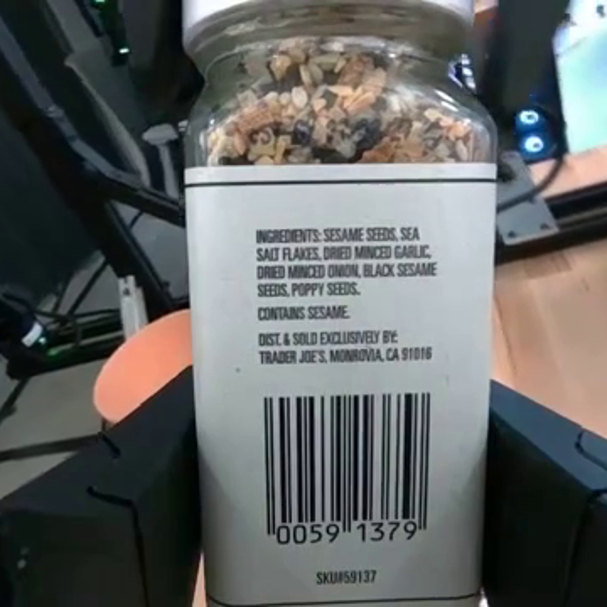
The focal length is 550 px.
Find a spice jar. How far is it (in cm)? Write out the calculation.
Location: (341, 137)
Edge pixels: (191, 303), (489, 303)
Span in the image = 489 - 191 = 298 px
Actual span ≈ 4.0 cm
Distance = focal length · actual span / span in the image = 550 · 4.0 / 298 = 7.4 cm
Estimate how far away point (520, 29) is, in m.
0.078
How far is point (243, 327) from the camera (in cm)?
7.2
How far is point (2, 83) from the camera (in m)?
0.507
